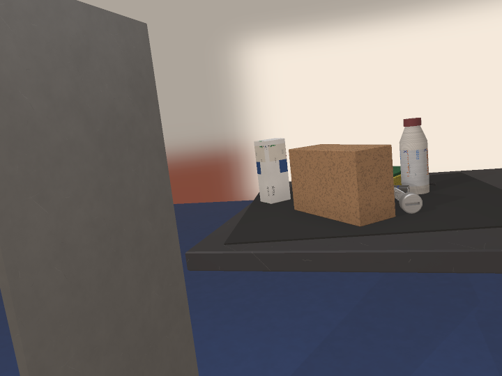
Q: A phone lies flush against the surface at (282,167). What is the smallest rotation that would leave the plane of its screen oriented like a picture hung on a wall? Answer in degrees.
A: 0
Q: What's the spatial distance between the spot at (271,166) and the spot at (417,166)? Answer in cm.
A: 26.1
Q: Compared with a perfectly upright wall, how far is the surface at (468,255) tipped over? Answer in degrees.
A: 2
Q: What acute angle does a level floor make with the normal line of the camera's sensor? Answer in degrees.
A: 10
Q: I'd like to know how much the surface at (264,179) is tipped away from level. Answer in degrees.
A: 90
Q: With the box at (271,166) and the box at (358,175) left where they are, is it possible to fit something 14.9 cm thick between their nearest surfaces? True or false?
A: false
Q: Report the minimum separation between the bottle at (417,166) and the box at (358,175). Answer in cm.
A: 12.7
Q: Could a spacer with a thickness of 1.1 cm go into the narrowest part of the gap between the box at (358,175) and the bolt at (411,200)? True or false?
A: true
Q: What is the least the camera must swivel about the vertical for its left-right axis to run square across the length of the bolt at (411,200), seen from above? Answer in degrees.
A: 5
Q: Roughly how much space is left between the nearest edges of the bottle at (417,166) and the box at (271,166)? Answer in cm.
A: 20.8
